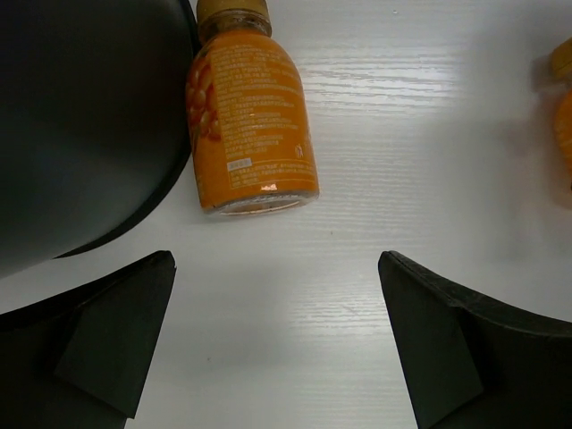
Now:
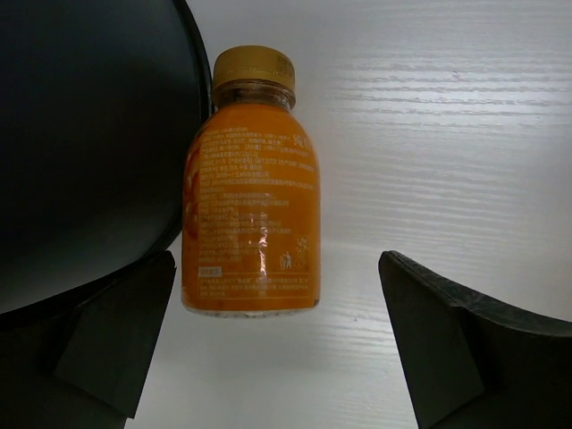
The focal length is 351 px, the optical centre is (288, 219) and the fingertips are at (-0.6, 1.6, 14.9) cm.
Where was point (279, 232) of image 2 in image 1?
[291, 127]
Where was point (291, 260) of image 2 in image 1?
[302, 151]
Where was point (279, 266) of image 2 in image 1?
[295, 155]
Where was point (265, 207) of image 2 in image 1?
[278, 107]
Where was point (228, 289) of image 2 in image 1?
[259, 174]
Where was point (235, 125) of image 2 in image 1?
[240, 43]
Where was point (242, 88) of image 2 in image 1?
[233, 18]
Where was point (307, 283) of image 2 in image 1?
[313, 172]
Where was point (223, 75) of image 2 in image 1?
[214, 5]
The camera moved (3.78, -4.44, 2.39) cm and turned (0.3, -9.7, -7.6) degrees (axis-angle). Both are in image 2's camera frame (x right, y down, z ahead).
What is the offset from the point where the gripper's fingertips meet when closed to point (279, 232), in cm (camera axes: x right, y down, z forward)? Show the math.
Match in image 1: (291, 127)
Lens distortion: small
Without the rotation = (291, 127) rotated by (-0.3, 9.7, 7.6) degrees = (363, 132)
Shift in y = 132 - 232 = -100 px
Pixels from centre = 132 - 219 = -87 px
Depth = (focal length * move down - pixels from centre * move ahead) / shift = (351 * (-4.44) - (-87) * 2.39) / (-100) = (-1558.44 - (-207.93)) / (-100) = -1350.51 / (-100) = 13.5 cm
Right of the camera = (x - centre x) * depth / focal length = (279 - 288) * 13.5 / 351 = -0.3 cm
Down from the camera = (y - centre y) * depth / focal length = (232 - 219) * 13.5 / 351 = 0.5 cm
Offset = (right, down, depth) - fingertips = (-0.3, 0.5, 13.5) - (-0.6, 1.6, 14.9) = (0.3, -1.1, -1.4) cm
Between the fingers? no
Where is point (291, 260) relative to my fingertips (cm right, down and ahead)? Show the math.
Match in image 1: (302, 151)
Lens distortion: small
Without the rotation = (302, 151) rotated by (-0.3, 9.7, 7.6) degrees = (371, 158)
Shift in y = 158 - 260 = -102 px
Pixels from centre = 158 - 219 = -61 px
Depth = (focal length * move down - pixels from centre * move ahead) / shift = (351 * (-4.44) - (-61) * 2.39) / (-102) = (-1558.44 - (-145.79)) / (-102) = -1412.65 / (-102) = 13.8 cm
Right of the camera = (x - centre x) * depth / focal length = (291 - 288) * 13.8 / 351 = 0.1 cm
Down from the camera = (y - centre y) * depth / focal length = (260 - 219) * 13.8 / 351 = 1.6 cm
Offset = (right, down, depth) - fingertips = (0.1, 1.6, 13.8) - (-0.6, 1.6, 14.9) = (0.7, 0.0, -1.1) cm
Between the fingers? yes
